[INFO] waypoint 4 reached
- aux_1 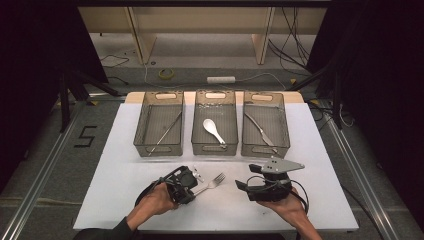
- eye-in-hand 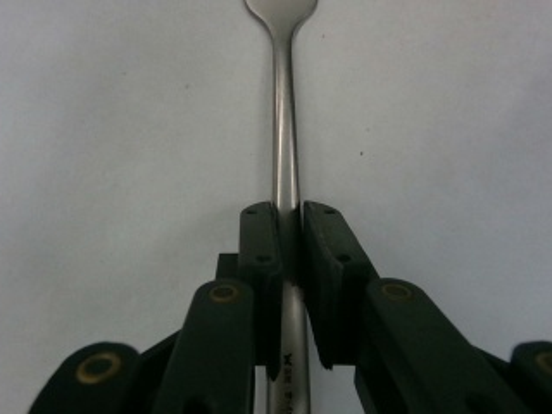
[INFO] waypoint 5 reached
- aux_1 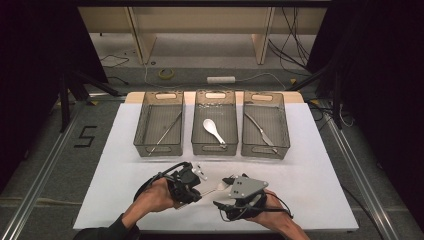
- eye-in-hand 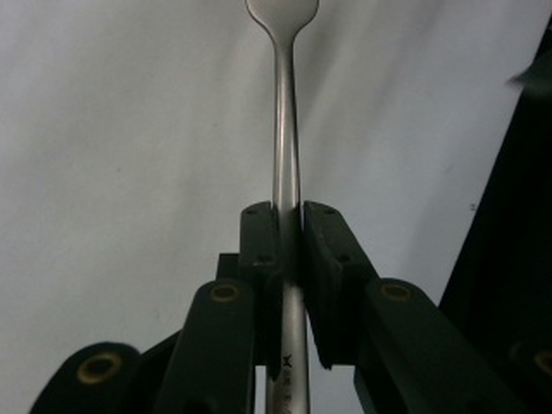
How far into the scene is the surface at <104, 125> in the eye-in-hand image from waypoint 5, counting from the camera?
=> about 14.8 cm
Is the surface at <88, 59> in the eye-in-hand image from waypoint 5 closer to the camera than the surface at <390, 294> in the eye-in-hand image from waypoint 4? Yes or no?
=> no
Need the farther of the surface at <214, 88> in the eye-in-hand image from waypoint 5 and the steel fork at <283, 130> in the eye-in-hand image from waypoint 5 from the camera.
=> the surface at <214, 88> in the eye-in-hand image from waypoint 5
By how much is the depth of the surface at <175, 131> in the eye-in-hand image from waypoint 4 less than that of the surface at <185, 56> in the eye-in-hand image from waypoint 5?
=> 4.6 cm
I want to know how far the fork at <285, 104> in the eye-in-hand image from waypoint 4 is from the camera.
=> about 11.0 cm
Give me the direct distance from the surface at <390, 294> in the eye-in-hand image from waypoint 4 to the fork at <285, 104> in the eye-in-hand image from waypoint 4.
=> about 6.6 cm
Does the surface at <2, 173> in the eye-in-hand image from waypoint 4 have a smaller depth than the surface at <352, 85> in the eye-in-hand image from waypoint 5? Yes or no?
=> yes
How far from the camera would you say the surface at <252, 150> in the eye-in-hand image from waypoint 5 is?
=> about 15.5 cm
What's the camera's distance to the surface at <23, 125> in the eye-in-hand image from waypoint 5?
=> about 14.4 cm
